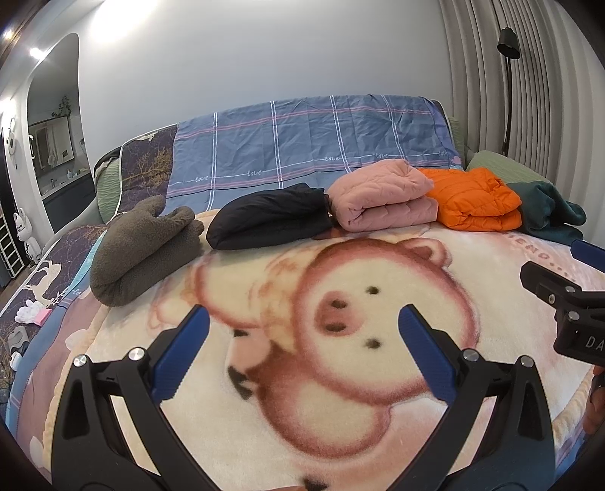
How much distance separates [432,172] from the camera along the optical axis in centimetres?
60.4

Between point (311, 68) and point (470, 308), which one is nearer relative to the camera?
point (470, 308)

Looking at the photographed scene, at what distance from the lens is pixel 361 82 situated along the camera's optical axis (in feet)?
3.71

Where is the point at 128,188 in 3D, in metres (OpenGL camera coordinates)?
(-1.008, 0.294, -1.039)

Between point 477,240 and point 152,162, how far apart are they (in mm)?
1432

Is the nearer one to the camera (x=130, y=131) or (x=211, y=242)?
(x=211, y=242)

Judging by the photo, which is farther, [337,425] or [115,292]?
[115,292]

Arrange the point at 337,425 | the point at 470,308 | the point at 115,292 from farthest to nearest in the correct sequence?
the point at 115,292, the point at 470,308, the point at 337,425

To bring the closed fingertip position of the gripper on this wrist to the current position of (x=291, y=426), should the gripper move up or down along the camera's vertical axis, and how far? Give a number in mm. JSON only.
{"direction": "down", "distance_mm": 144}

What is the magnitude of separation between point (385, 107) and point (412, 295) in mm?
1133

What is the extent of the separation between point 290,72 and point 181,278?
1.25 m

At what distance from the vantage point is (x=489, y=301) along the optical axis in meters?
0.25

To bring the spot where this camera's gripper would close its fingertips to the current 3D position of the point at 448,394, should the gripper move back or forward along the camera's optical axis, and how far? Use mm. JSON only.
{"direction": "back", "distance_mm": 76}

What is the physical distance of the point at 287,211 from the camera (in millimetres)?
428

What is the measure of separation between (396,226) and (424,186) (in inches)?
4.03

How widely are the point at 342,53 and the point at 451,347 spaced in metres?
1.51

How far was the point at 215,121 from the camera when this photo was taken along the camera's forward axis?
104.6 cm

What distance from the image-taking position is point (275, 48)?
3.310 ft

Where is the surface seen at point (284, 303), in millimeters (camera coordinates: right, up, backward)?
(-27, -90, -317)

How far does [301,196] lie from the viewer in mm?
430

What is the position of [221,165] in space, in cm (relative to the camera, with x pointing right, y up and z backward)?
(-39.3, 35.3, -102.2)

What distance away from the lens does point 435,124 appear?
1.04m

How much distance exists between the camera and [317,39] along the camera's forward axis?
0.99 meters

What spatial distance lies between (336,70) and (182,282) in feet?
4.43

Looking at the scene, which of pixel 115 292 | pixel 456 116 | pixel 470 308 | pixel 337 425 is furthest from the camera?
pixel 456 116

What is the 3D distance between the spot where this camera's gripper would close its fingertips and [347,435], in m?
0.15

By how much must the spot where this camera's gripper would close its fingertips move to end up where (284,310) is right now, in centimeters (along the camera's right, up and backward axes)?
(-2.7, -6.2, -17.7)
